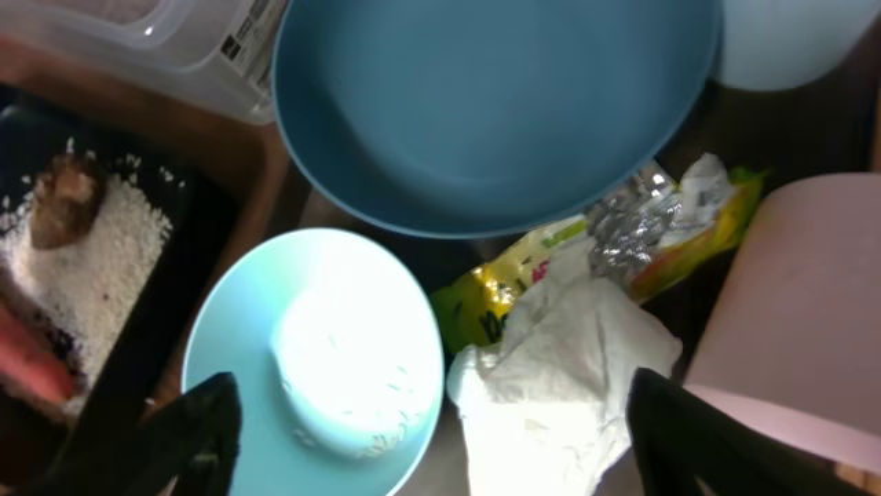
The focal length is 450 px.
Among the black tray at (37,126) and the rice at (80,280), the end effector's fingertips are closer to the rice.
The carrot lies roughly 28.6 centimeters from the fingertips.
